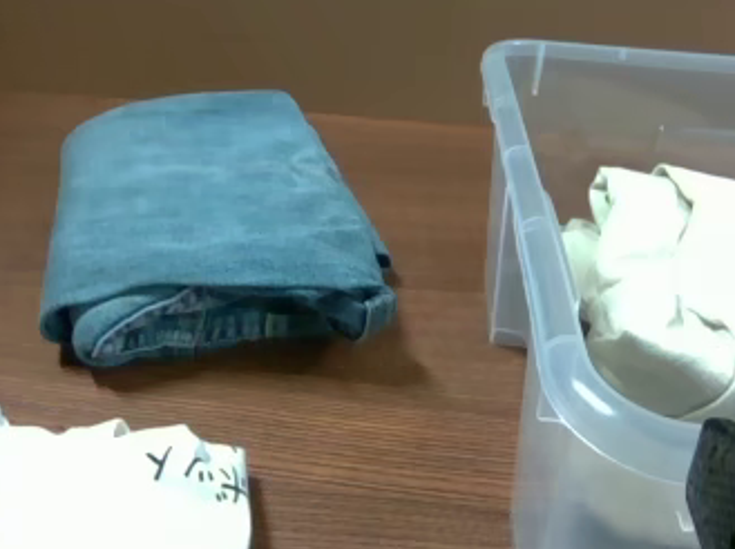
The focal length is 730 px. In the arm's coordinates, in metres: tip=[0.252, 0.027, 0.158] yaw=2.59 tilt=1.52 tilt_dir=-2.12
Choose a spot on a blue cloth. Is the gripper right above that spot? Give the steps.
Blue cloth: at (217, 248)
Where the gripper would land: below the picture
Error right in the picture ≈ -0.057 m
Error up in the picture ≈ 0.229 m
Picture right, in the arm's axes = (cos(yaw), sin(yaw)) = (cos(2.59), sin(2.59)) = (-0.852, 0.524)
Picture up, in the arm's axes = (-sin(yaw), cos(yaw)) = (-0.524, -0.852)
Move = error right × picture right + error up × picture up = -0.057 × (-0.852, 0.524) + 0.229 × (-0.524, -0.852) = (-0.071, -0.225) m
Target = tip + move = (0.252, 0.027) + (-0.071, -0.225) = (0.181, -0.198) m
Length of the move = √((-0.071)² + (-0.225)²) = 0.236 m
Lined up (within 0.02 m)? 0.236 ≥ 0.02, so no
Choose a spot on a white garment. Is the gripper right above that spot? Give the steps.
White garment: at (117, 518)
Where the gripper would land: below the picture
Error right in the picture ≈ -0.070 m
Error up in the picture ≈ 0.092 m
Picture right, in the arm's axes = (cos(yaw), sin(yaw)) = (cos(2.59), sin(2.59)) = (-0.852, 0.524)
Picture up, in the arm's axes = (-sin(yaw), cos(yaw)) = (-0.524, -0.852)
Move = error right × picture right + error up × picture up = -0.070 × (-0.852, 0.524) + 0.092 × (-0.524, -0.852) = (0.011, -0.115) m
Target = tip + move = (0.252, 0.027) + (0.011, -0.115) = (0.263, -0.088) m
Length of the move = √(0.011² + (-0.115)²) = 0.116 m
Lined up (within 0.02 m)? 0.116 ≥ 0.02, so no
